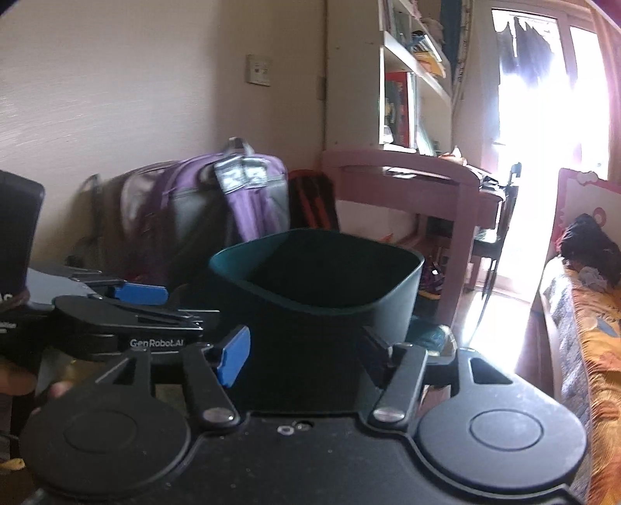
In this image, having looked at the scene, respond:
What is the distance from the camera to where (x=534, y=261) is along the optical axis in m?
1.512

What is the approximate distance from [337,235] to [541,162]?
1.892 metres

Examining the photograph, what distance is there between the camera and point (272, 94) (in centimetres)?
70.0

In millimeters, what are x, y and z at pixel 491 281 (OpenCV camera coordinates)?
(1024, 91, 1360)

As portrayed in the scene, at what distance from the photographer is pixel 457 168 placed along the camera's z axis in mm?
652

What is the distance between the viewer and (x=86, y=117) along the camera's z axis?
1.203 feet

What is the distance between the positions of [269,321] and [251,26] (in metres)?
0.756

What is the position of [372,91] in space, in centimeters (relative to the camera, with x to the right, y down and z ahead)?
(20.3, -52.6, 75.3)

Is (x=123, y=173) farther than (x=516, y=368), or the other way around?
(x=516, y=368)

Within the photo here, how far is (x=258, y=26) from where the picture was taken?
58.0cm

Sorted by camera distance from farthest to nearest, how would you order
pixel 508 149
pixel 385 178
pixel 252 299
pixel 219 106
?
pixel 508 149
pixel 385 178
pixel 219 106
pixel 252 299

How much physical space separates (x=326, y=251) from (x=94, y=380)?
16.53 inches

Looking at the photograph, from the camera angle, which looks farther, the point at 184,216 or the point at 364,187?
the point at 364,187

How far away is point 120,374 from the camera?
0.072m

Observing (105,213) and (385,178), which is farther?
(385,178)

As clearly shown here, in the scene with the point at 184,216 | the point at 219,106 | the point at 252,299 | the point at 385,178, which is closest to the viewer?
the point at 252,299

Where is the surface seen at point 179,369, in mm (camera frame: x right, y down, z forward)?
(-39, 32, 79)

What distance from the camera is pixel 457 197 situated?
26.74 inches

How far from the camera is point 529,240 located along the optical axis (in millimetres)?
1512

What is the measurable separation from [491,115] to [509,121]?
6.02 inches

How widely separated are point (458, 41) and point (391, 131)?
1.284 metres

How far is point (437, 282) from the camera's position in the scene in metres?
1.169

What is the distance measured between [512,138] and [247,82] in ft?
5.890
